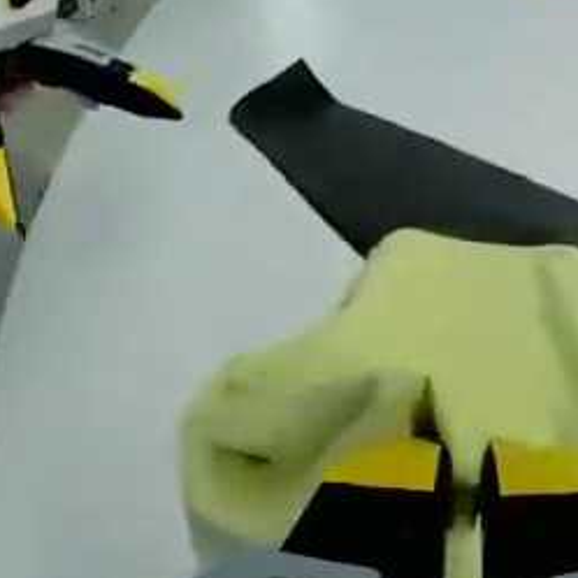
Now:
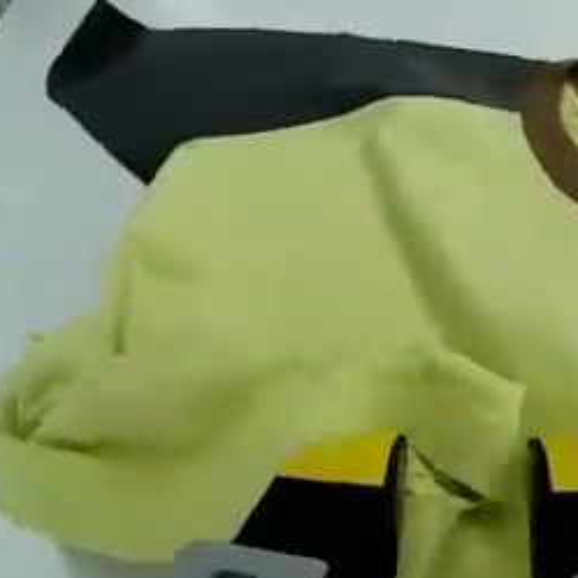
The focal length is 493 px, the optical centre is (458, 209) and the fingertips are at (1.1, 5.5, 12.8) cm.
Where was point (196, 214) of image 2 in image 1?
[406, 287]
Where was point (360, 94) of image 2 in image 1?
[539, 232]
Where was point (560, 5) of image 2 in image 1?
out of view
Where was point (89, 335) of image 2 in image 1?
[290, 360]
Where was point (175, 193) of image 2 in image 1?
[391, 267]
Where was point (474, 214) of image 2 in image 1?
out of view
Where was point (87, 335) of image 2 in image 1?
[288, 360]
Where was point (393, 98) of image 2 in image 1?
[565, 246]
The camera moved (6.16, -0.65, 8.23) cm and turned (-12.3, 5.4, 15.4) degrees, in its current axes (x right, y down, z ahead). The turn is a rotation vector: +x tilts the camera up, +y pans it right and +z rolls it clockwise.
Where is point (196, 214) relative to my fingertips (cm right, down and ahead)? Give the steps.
Match in image 1: (406, 287)
Lens distortion: too large to triangulate
Estimated depth ≈ 18.5 cm
Right of the camera ≈ -10.9 cm
Down from the camera ≈ 0.2 cm
Offset = (right, down, depth) - fingertips = (-10.9, 0.2, 18.5) - (1.1, 5.5, 12.8) = (-12.0, -5.3, 5.7) cm
Is that point where the fingertips would close? no
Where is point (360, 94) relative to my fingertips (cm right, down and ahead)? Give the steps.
Match in image 1: (539, 232)
Lens distortion: small
With the camera's turn undone = (539, 232) rotated by (12.3, -5.4, -15.4) degrees = (482, 110)
Parallax in x = 482 - 360 = 122 px
Pixels from centre = 482 - 458 = 24 px
Depth = (focal length · move right - pixels from centre · move ahead) / parallax = (493 · 6.16 - 24 · 8.23) / 122 = (3036.88 - 197.52) / 122 = 2839.36 / 122 = 23.3 cm
Right of the camera ≈ -4.8 cm
Down from the camera ≈ -5.7 cm
Offset = (right, down, depth) - fingertips = (-4.8, -5.7, 23.3) - (1.1, 5.5, 12.8) = (-5.9, -11.2, 10.5) cm
Is that point where the fingertips would close? no
